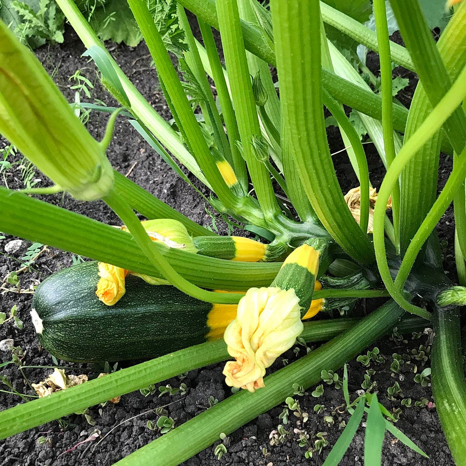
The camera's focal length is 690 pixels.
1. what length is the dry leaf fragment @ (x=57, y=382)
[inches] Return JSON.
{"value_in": 2.0}
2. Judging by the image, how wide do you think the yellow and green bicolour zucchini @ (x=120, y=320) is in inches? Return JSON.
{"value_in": 3.0}
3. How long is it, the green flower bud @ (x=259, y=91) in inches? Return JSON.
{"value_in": 1.2}
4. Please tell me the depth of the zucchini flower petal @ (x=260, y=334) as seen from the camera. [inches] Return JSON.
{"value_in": 18.9}
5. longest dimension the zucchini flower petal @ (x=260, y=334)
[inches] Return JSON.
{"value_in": 3.0}
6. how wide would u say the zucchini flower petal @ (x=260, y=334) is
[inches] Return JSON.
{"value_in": 1.7}
